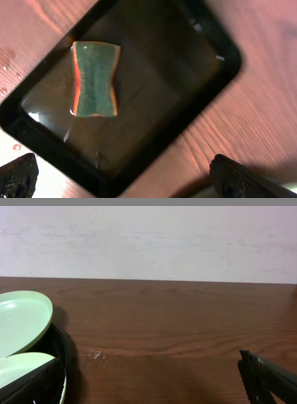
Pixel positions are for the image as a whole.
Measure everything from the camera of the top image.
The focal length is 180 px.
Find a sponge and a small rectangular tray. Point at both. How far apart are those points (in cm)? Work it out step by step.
Sponge: pixel (95, 79), depth ~ 21.7 cm
Small rectangular tray: pixel (188, 105), depth ~ 27.2 cm
Offset across the image ~ 13.7 cm
Depth offset = 27.2 - 21.7 = 5.5 cm
Total distance = sqrt(offset across the image**2 + depth offset**2) = sqrt(13.7**2 + 5.5**2) = 14.8 cm
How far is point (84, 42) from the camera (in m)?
0.22
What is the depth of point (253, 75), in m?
0.28
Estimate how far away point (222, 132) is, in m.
0.30
